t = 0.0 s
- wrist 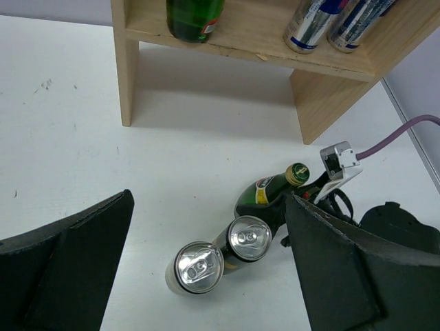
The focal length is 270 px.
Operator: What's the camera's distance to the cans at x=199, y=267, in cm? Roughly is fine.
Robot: 30 cm
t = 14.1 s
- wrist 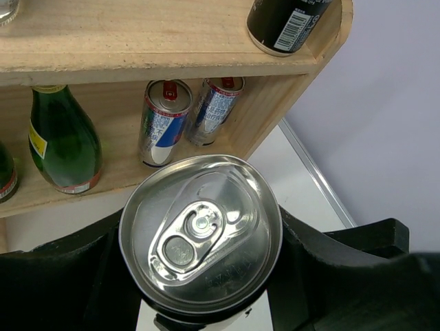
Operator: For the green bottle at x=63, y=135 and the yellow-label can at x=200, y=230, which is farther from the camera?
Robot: the green bottle
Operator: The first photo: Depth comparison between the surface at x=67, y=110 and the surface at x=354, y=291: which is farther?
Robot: the surface at x=67, y=110
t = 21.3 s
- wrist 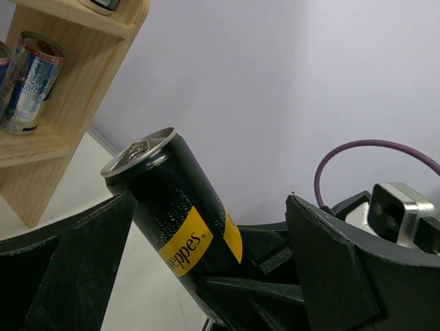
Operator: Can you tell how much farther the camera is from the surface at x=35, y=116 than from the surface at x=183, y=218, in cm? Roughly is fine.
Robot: 22 cm
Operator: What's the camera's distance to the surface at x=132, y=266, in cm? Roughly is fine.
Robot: 60 cm
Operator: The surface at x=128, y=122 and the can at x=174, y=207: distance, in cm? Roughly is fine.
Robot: 78 cm
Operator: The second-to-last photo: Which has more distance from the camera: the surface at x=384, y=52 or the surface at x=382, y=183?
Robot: the surface at x=382, y=183
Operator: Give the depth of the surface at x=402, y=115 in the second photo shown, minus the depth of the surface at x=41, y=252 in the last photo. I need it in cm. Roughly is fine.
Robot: 53 cm
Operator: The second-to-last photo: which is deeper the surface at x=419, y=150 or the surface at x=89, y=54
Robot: the surface at x=419, y=150
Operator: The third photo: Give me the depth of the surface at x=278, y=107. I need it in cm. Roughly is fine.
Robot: 72 cm
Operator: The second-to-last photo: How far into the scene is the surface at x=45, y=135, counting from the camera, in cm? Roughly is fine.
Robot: 24 cm
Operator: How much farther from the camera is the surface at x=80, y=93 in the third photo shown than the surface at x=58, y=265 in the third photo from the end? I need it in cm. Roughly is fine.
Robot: 31 cm
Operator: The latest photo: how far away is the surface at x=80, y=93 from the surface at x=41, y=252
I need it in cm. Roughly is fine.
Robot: 38 cm
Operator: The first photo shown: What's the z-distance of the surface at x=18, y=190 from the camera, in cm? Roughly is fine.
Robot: 41 cm
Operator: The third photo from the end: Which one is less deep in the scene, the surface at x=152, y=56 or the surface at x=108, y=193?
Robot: the surface at x=108, y=193
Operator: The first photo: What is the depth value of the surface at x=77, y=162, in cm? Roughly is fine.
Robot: 45 cm
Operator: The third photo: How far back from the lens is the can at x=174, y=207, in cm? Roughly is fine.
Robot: 16 cm
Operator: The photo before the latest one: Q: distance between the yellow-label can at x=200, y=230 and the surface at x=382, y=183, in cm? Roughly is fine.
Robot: 73 cm
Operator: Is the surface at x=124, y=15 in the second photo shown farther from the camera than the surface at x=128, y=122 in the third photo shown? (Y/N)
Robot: N
